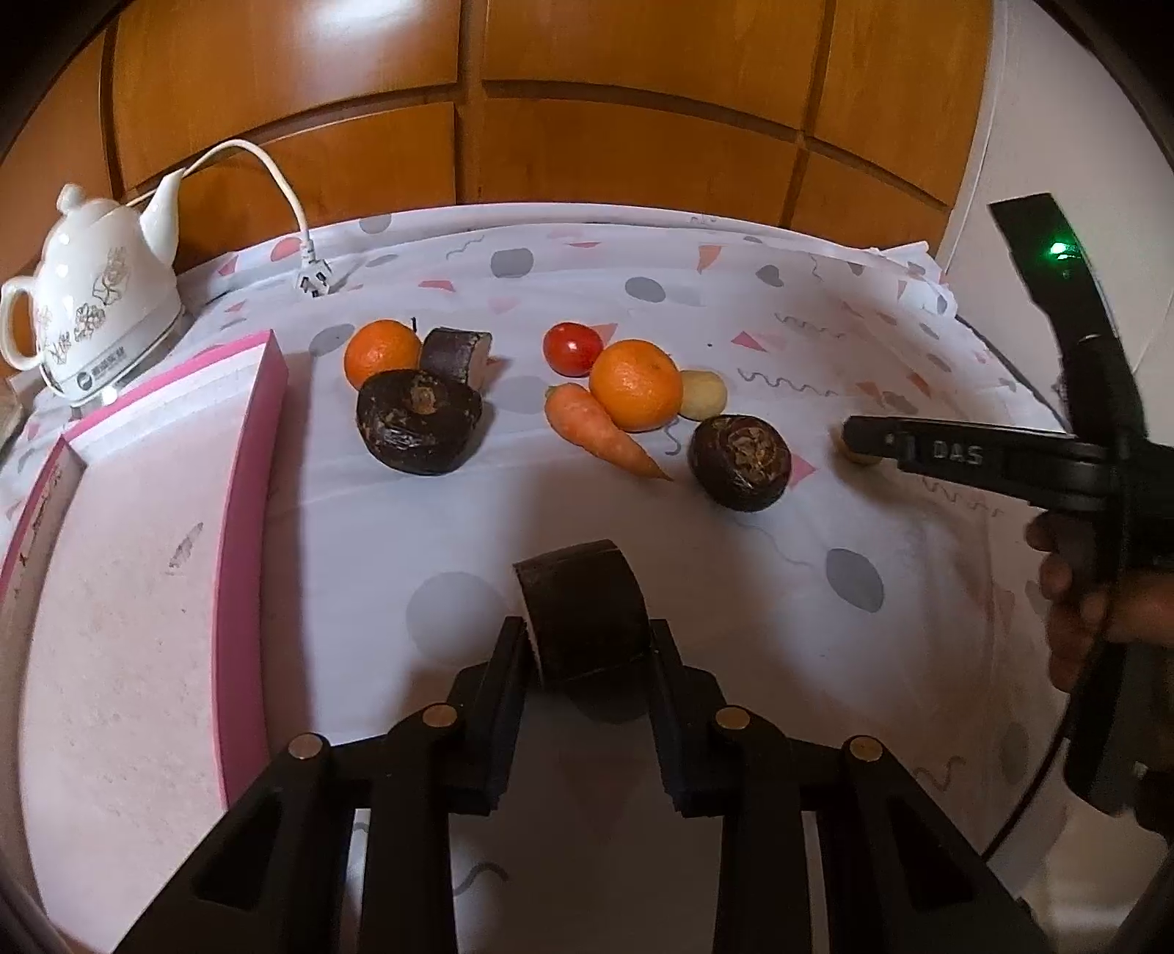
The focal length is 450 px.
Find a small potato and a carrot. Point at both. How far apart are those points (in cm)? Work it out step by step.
Small potato: pixel (703, 402), depth ≈ 19.5 cm
Carrot: pixel (577, 415), depth ≈ 17.5 cm
Gap across the image ≈ 5.8 cm
Depth gap = 19.5 − 17.5 = 2.0 cm
Total distance = √(gap across the image² + depth gap²) = √(5.8² + 2.0²) = 6.1 cm
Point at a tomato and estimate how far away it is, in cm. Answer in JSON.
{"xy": [572, 346], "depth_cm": 20.7}
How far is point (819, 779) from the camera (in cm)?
6.1
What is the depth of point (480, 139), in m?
0.31
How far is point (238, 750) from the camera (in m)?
0.07
